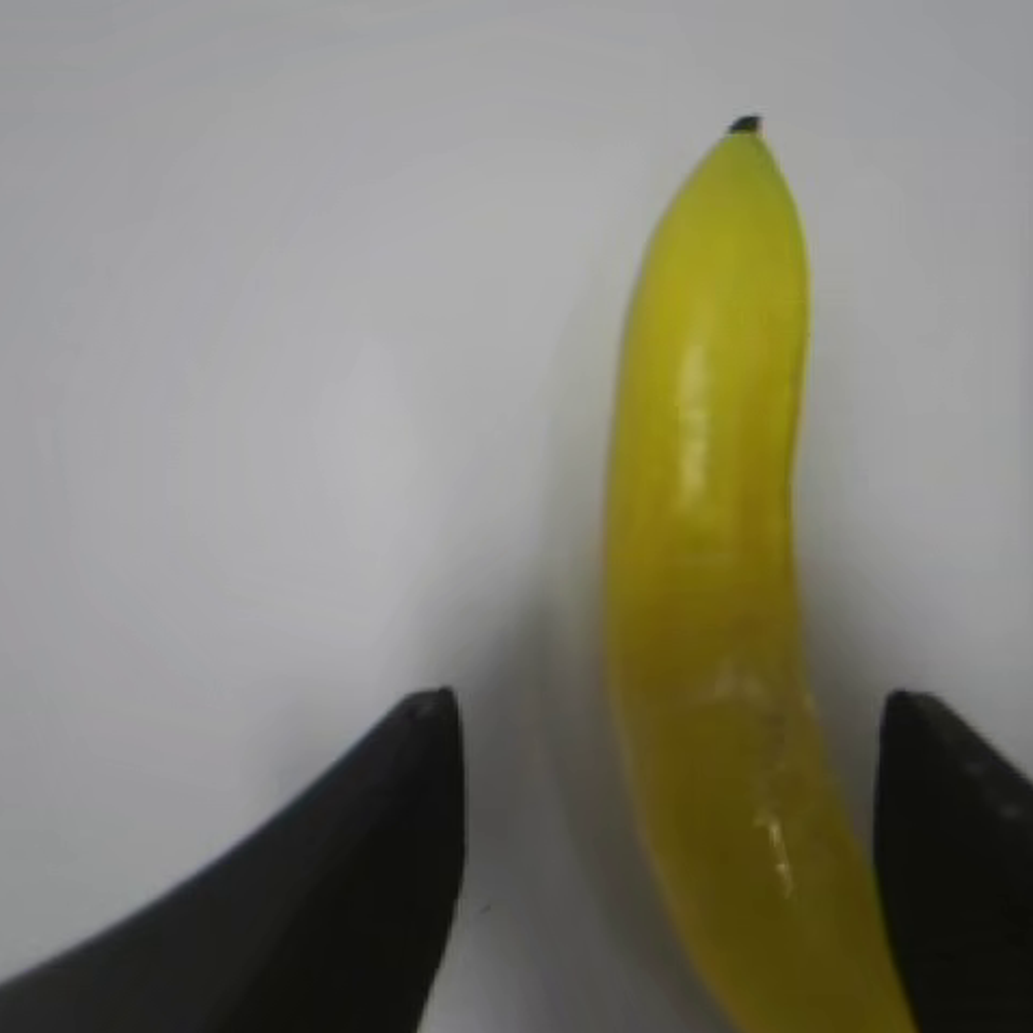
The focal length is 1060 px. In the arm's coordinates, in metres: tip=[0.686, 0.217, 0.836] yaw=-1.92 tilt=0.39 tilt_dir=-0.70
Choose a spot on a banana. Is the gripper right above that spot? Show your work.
Banana: pixel (709, 539)
Going straight down, the gripper lands at: (609, 685)
Gap right in the picture ≈ 0.008 m
Gap up in the picture ≈ 0.028 m
Picture right, in the arm's axes = (cos(yaw), sin(yaw)) = (cos(-1.92), sin(-1.92)) = (-0.342, -0.940)
Picture up, in the arm's axes = (-sin(yaw), cos(yaw)) = (0.940, -0.342)
Move = gap right × picture right + gap up × picture up = 0.008 × (-0.342, -0.940) + 0.028 × (0.940, -0.342) = (0.024, -0.017) m
Goal = tip + move = (0.686, 0.217) + (0.024, -0.017) = (0.710, 0.200) m
Length of the move = √(0.024² + (-0.017)²) = 0.029 m
Lined up (within 0.02 m)? 0.029 ≥ 0.02, so no
